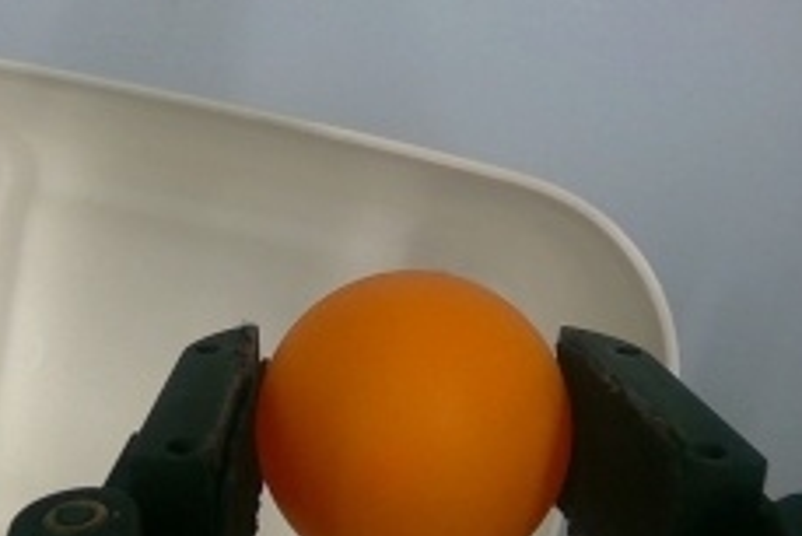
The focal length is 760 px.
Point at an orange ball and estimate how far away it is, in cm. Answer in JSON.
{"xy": [411, 415], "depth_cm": 7.6}
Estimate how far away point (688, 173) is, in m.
0.267
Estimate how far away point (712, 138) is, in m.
0.264
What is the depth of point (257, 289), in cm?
29.3
